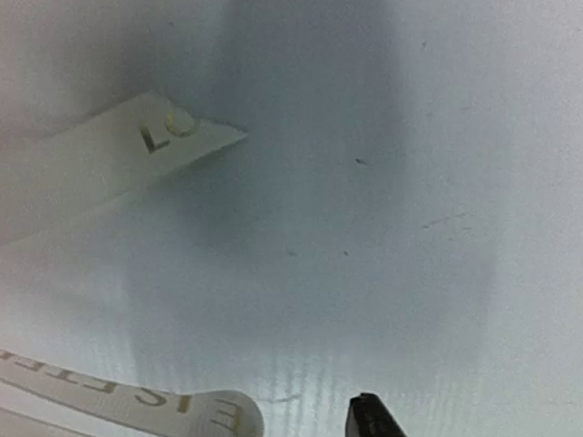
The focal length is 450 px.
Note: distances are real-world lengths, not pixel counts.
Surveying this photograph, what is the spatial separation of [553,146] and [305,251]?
0.079 m

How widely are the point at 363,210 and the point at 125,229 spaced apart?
0.068 meters

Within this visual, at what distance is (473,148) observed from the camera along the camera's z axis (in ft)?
0.382

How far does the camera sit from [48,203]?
0.400ft

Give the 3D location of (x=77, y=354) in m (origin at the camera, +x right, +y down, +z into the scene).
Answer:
(-0.069, 0.045, 0.131)

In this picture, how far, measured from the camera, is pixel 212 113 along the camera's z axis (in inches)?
4.63

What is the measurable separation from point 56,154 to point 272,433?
10.9cm

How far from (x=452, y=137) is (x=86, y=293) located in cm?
11.7

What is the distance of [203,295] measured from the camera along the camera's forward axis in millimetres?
126

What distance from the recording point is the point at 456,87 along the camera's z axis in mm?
114

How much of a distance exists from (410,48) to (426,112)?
0.71 inches

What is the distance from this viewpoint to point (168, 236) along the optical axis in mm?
123

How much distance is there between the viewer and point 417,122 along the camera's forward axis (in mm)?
116

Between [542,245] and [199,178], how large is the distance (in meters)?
0.102

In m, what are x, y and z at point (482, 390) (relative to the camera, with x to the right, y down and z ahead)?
(0.061, 0.056, 0.128)

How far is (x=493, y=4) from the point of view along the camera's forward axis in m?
0.110

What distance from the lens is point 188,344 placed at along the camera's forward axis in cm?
12.8

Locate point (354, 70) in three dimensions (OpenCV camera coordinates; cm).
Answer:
(1.7, -3.9, 11.4)
